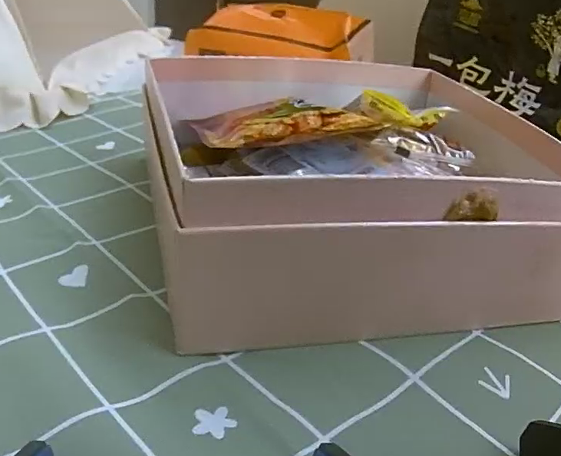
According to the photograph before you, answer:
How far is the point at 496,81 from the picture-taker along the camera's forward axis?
1.303 feet

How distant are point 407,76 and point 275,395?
0.874ft

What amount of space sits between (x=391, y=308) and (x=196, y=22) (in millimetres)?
1847

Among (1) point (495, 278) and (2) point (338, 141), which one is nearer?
(1) point (495, 278)

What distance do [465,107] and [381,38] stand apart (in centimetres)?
96.1

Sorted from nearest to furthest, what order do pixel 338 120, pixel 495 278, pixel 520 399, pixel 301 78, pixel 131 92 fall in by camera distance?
1. pixel 520 399
2. pixel 495 278
3. pixel 338 120
4. pixel 301 78
5. pixel 131 92

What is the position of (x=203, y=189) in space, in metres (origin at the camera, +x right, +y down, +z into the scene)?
(-0.023, -0.012, 0.173)

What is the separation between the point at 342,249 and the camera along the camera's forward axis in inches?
7.62

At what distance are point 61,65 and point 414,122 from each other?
325mm

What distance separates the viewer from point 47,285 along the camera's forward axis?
0.749 ft

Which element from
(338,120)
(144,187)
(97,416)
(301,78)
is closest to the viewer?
(97,416)

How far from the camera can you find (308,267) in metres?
0.194

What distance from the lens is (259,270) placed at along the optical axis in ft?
0.619

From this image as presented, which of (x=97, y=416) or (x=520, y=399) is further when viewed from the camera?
(x=520, y=399)

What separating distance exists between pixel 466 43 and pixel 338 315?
0.995 ft

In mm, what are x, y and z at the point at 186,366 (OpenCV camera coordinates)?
(-32, 48, 193)

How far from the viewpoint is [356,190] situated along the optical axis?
18.7 centimetres

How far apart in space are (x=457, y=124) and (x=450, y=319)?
17.1 centimetres

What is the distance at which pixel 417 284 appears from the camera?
210 mm

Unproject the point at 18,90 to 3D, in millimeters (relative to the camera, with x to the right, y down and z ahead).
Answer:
(-208, -119, 427)

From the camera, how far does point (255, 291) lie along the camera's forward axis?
0.193 metres

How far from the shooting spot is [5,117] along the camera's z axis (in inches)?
16.56
